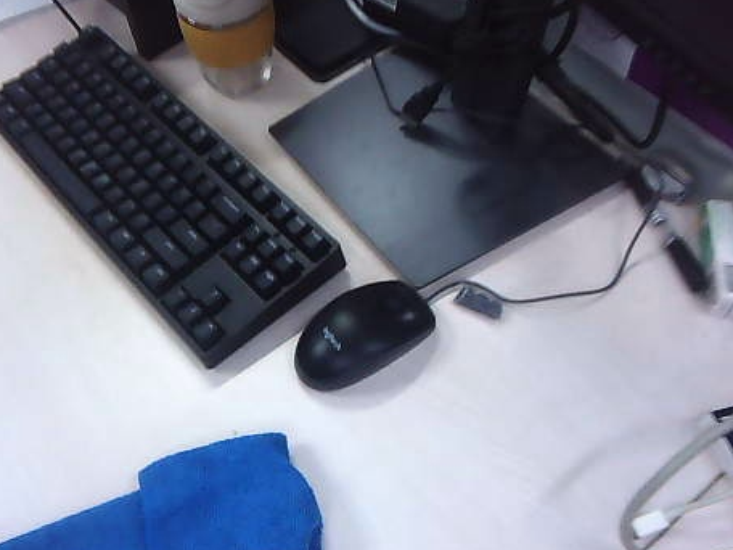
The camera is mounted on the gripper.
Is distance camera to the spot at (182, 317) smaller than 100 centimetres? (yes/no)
Yes

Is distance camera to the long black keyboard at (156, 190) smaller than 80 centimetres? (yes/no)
Yes

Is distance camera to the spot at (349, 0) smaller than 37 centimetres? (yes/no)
No

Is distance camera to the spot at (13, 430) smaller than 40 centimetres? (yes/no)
No

